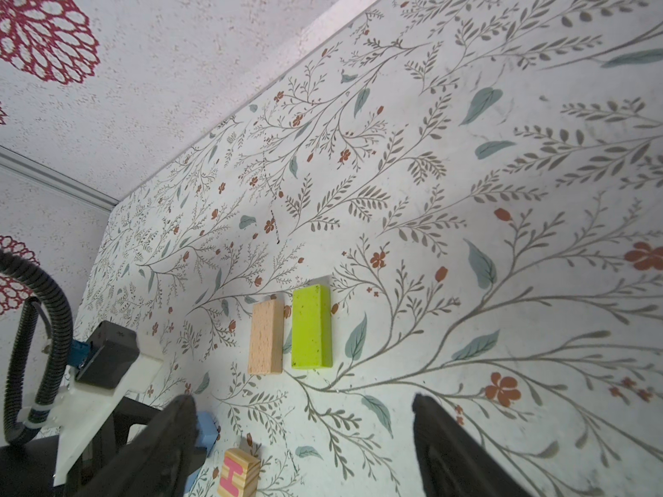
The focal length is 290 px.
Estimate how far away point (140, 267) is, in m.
0.518
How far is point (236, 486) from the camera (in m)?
0.222
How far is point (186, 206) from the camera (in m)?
0.479
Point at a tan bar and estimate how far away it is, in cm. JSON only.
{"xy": [265, 340], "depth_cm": 25.2}
